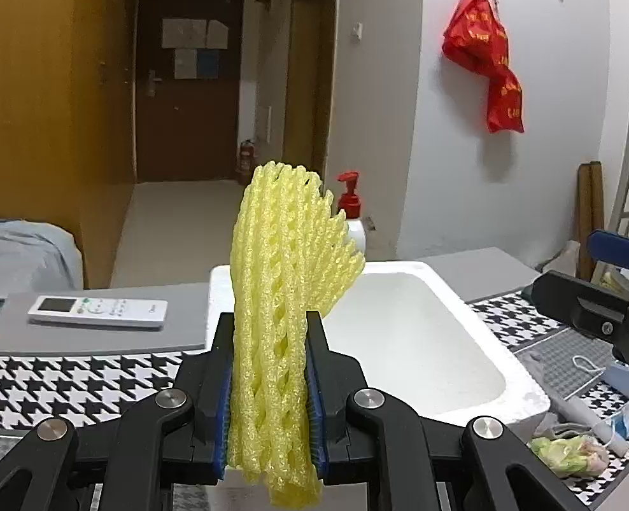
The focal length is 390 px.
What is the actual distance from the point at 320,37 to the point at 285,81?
52.6cm

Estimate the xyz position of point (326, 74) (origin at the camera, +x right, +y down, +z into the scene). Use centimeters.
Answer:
(9.1, -108.2, 218.9)

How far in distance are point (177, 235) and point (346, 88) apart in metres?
1.482

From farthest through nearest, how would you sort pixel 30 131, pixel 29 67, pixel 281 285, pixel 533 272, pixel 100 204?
pixel 100 204 → pixel 30 131 → pixel 29 67 → pixel 533 272 → pixel 281 285

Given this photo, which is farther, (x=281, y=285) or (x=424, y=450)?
(x=281, y=285)

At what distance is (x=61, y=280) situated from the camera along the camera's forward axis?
1.098 metres

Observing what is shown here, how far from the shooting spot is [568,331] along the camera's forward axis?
1.701 feet

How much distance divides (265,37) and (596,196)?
118.90 inches

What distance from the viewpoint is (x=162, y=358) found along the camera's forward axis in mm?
411

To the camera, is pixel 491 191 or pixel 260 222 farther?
pixel 491 191

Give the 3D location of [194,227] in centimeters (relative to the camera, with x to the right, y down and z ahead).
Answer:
(-86.0, -19.6, 272.5)

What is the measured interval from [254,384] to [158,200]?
3423 mm

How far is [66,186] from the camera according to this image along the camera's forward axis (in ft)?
3.844

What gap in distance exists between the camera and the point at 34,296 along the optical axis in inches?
18.44

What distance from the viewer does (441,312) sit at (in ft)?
0.870

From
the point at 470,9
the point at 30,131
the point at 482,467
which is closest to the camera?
the point at 482,467

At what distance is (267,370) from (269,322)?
0.014 m

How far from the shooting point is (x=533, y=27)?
4.792 ft

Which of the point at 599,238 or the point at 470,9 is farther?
the point at 470,9

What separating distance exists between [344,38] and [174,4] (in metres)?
2.220

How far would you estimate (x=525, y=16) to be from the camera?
1.421 meters

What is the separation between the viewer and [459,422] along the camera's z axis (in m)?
0.161

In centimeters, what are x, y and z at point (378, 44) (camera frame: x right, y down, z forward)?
(31.5, -94.9, 158.7)
